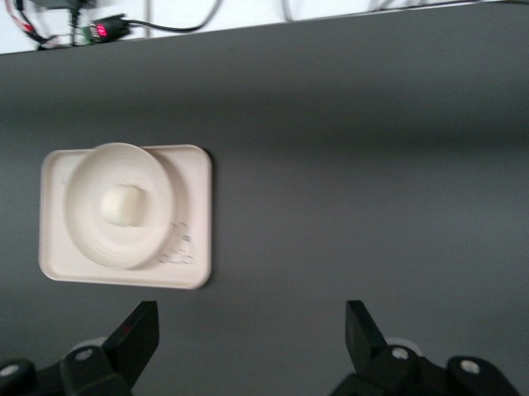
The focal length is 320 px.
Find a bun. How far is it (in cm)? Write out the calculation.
Pixel: (123, 205)
Opposite edges: (119, 225), (125, 185)
Span in the image = √((125 − 119)² + (225 − 185)²) = 40 px
Physical span ≈ 6.7 cm
Distance = focal length × physical span ÷ span in the image = 320 × 6.7 ÷ 40 = 53.6 cm
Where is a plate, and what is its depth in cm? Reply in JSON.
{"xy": [83, 206], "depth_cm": 54.2}
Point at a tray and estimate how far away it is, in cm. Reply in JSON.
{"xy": [196, 216], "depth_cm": 50.1}
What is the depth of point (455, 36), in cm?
43.5
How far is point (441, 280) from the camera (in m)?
0.43
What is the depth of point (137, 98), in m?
0.53
